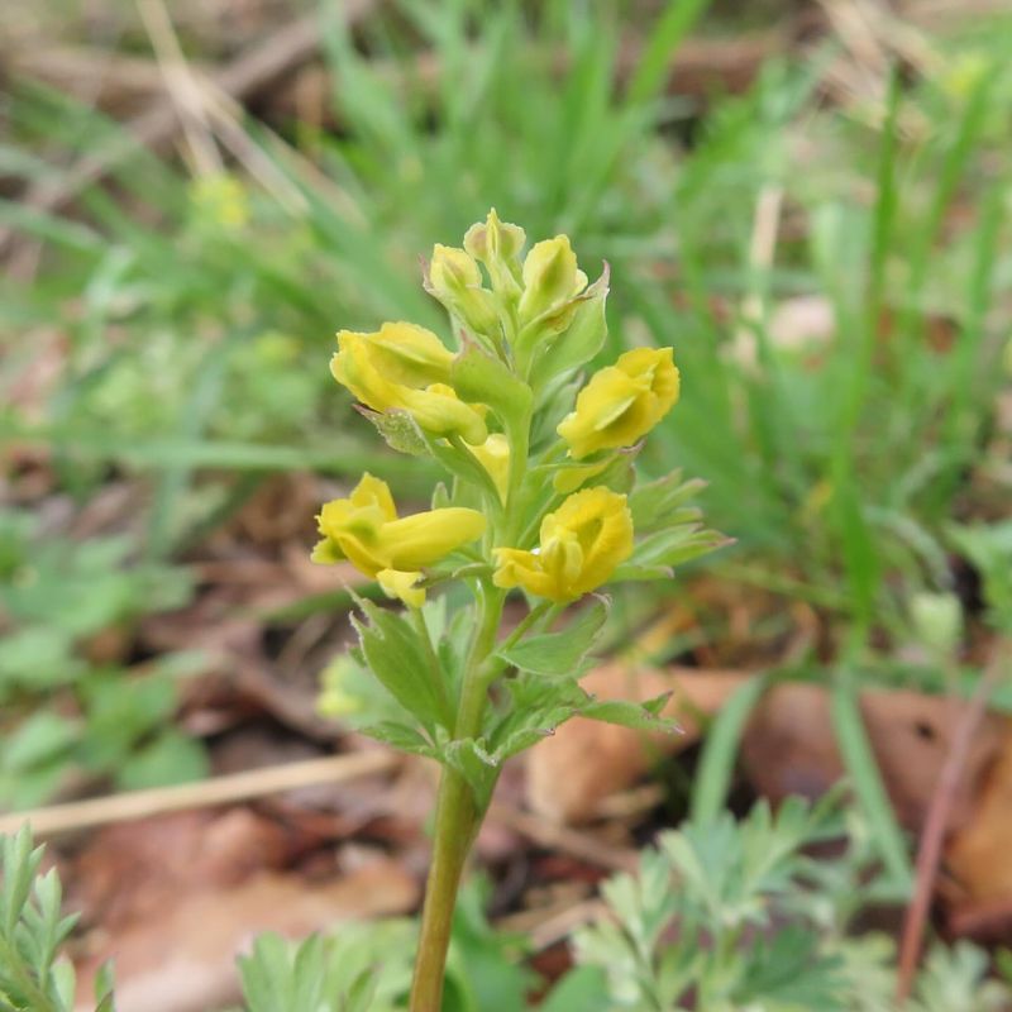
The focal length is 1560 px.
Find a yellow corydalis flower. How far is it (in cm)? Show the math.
Pixel: (391, 536)
Opposite edges: (319, 529), (480, 536)
Size in the image = √((480 − 319)² + (536 − 529)²) = 161 px
Real size ≈ 1.5 cm
Depth = focal length × real size ÷ size in the image = 1560 × 1.5 ÷ 161 = 14.5 cm
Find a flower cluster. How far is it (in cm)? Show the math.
Pixel: (502, 428)
Opposite edges: (419, 606), (548, 242)
Size in the image = √((548 − 419)² + (606 − 242)²) = 386 px
Real size ≈ 3.7 cm
Depth = focal length × real size ÷ size in the image = 1560 × 3.7 ÷ 386 = 15.0 cm
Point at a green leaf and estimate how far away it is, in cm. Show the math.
Pixel: (867, 778)
Opposite edges: (836, 674), (905, 887)
Size in the image = √((905 − 836)² + (887 − 674)²) = 224 px
Real size ≈ 3.4 cm
Depth = focal length × real size ÷ size in the image = 1560 × 3.4 ÷ 224 = 23.7 cm
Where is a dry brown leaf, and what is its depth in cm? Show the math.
Pixel: (891, 735)
Opposite edges: (744, 738), (992, 758)
Size in the image = √((992 − 744)² + (758 − 738)²) = 249 px
Real size ≈ 4.1 cm
Depth = focal length × real size ÷ size in the image = 1560 × 4.1 ÷ 249 = 25.7 cm
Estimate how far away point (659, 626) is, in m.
0.303
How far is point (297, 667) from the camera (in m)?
0.333
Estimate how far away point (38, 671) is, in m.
0.327
